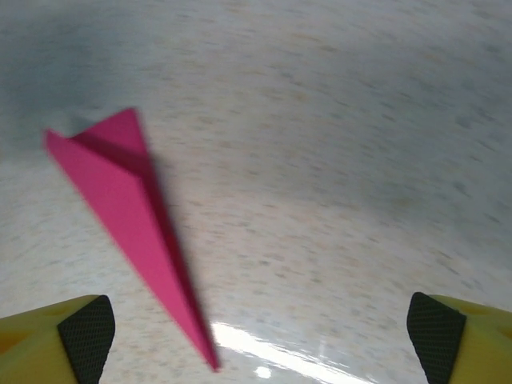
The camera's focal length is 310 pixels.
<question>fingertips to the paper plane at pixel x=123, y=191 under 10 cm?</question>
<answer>no</answer>
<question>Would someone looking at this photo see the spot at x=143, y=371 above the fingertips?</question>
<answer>no</answer>
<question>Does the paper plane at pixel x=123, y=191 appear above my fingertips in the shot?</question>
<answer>yes</answer>
